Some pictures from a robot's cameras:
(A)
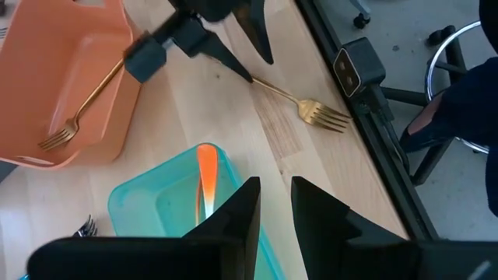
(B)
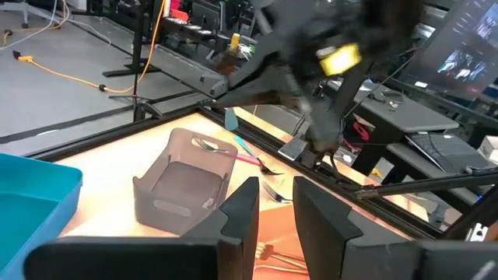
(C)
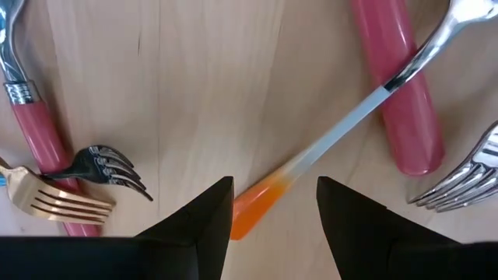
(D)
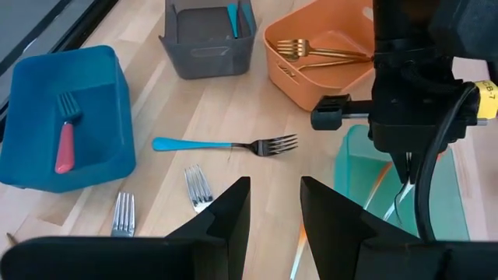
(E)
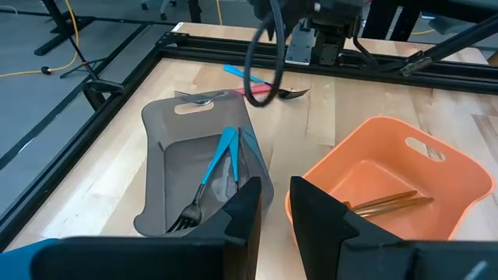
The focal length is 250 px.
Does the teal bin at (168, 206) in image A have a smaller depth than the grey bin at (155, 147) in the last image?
Yes.
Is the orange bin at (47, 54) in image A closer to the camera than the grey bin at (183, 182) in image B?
Yes.
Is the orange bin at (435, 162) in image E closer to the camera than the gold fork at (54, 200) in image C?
No.
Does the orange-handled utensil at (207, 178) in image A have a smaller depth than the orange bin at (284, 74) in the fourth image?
Yes.
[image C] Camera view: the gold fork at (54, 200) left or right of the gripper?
left
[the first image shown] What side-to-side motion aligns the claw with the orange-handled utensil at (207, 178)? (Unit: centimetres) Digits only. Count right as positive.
-5.3
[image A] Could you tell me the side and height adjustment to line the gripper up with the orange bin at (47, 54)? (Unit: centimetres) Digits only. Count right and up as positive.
-27.8, +5.3
